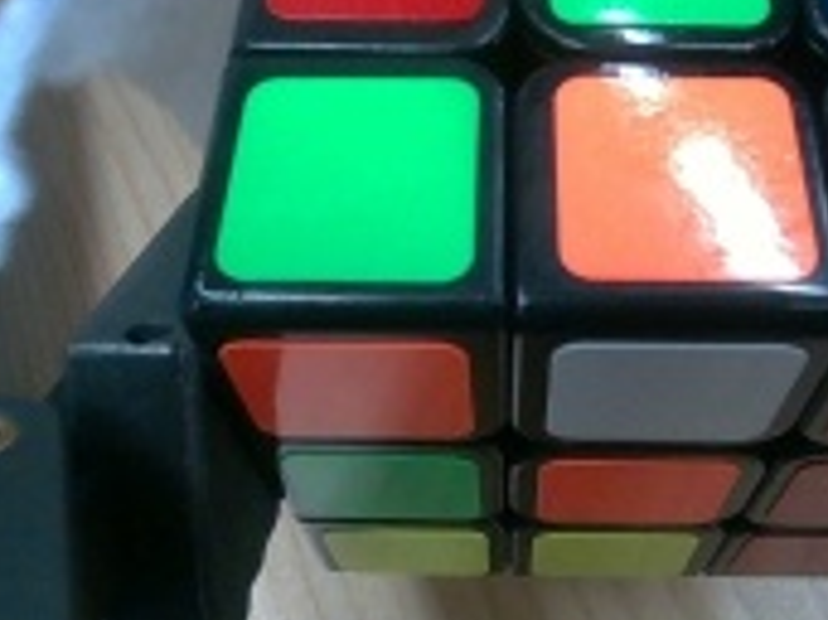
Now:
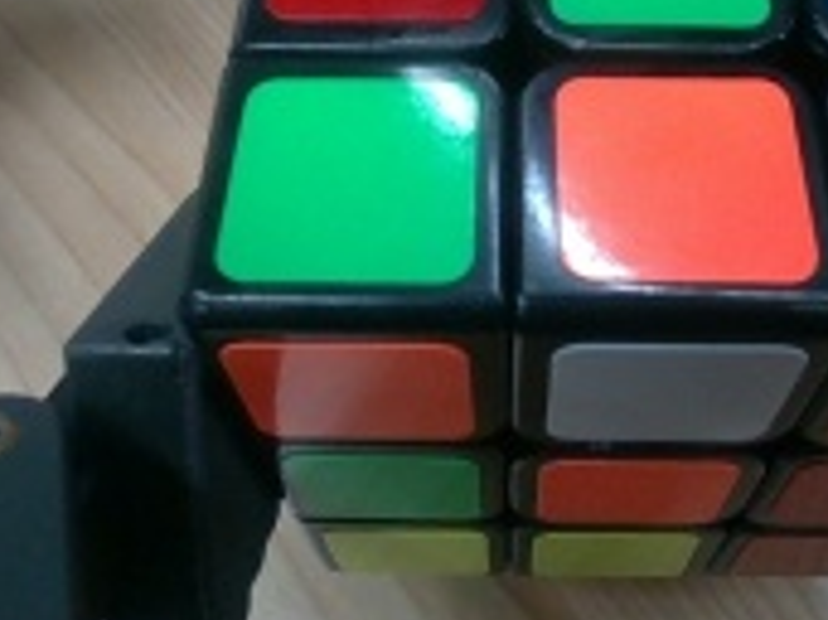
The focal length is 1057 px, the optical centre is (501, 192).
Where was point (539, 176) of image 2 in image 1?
moved
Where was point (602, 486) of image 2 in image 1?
on the gripper
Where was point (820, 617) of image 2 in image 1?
out of view
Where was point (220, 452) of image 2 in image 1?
on the gripper
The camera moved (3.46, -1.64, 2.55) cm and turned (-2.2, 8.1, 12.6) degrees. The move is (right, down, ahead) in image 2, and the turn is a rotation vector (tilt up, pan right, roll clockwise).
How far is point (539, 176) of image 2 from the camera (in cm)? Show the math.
Same point in image 1: it moved, so can't triangulate
Depth by eye ≈ 6.5 cm
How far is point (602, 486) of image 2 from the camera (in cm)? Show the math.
Same point in image 1: it moves with the camera, so can't triangulate
Depth by eye ≈ 8.0 cm
